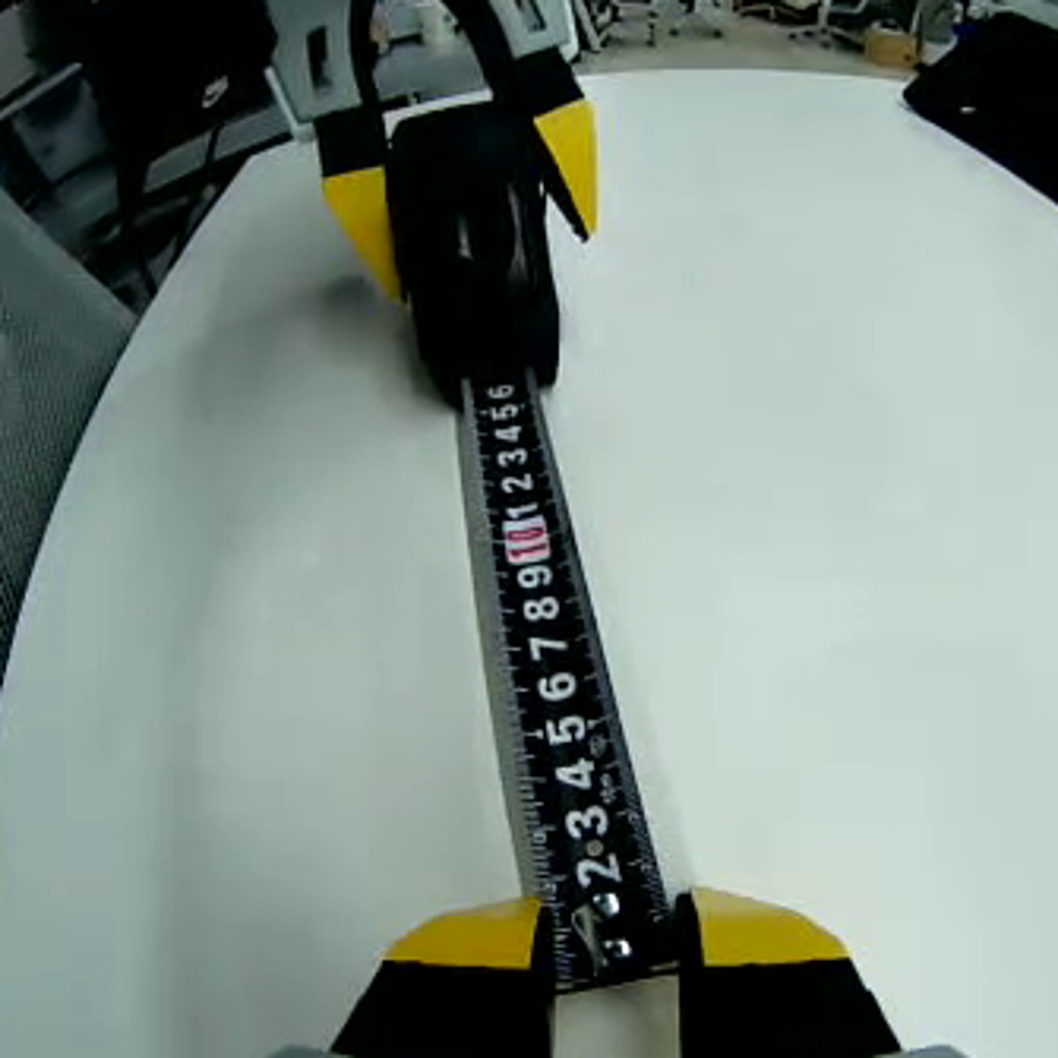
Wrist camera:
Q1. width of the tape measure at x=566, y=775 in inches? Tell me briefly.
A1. Just about 1.0in.

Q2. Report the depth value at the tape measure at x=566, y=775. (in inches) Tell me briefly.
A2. 5.3in.

